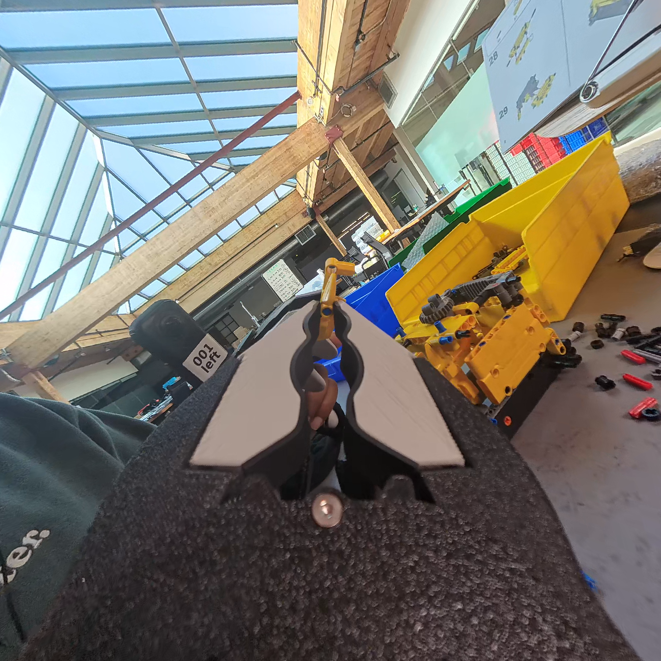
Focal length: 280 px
Q1. Where along the depth axis is the spot at pixel 643,108, counting from the camera? No need to be exact.
A1. Approx. 333 cm

Q2. What's the z-distance of the spot at pixel 14,447 from the camera? No need to be exact.
A2. Approx. 24 cm

Q3. Please determine whether the spot at pixel 530,156 is closer to the camera than the spot at pixel 401,336.
A3. No

Q4. For this image, determine the depth of the spot at pixel 497,102. No need to be exact.
A4. Approx. 32 cm

Q5. Is the spot at pixel 566,269 more in the foreground than the spot at pixel 19,358?
A5. Yes

Q6. In the actual world, the spot at pixel 19,358 is how far from the spot at pixel 643,108? No need to be exact.
A6. Approx. 949 cm

